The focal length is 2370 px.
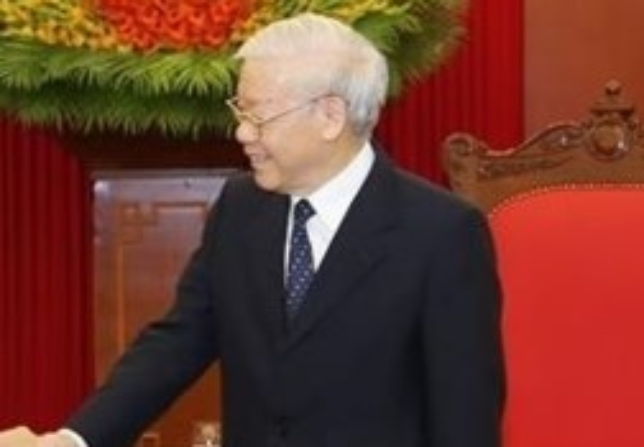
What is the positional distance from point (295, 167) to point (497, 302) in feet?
0.96

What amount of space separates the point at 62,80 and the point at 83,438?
5.74 feet

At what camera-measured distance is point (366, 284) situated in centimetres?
282

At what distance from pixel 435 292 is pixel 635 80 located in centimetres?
407

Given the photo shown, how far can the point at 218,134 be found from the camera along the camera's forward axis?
16.2 feet

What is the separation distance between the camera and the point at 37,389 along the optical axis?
6984 millimetres

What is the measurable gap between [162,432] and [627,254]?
1095 millimetres

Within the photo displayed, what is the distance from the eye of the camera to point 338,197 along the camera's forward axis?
288 centimetres

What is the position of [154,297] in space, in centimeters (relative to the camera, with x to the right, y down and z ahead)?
(-36, 16, 504)

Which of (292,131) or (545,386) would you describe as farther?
(545,386)

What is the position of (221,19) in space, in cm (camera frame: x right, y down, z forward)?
(-20, -40, 461)

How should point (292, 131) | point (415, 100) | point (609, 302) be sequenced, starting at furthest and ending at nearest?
point (415, 100) → point (609, 302) → point (292, 131)

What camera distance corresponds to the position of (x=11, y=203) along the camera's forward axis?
273 inches

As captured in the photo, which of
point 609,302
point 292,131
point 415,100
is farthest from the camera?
point 415,100

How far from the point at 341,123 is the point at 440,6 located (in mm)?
2395

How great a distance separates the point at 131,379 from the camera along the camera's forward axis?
3107 mm

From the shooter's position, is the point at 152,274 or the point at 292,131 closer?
the point at 292,131

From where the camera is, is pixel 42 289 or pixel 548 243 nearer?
pixel 548 243

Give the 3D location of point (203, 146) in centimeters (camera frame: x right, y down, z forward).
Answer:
(-25, -16, 504)

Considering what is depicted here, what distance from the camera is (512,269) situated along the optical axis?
4.44m

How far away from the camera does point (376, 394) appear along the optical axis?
2814 mm

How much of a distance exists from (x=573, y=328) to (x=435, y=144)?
250 cm

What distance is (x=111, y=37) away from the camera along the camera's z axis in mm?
4626
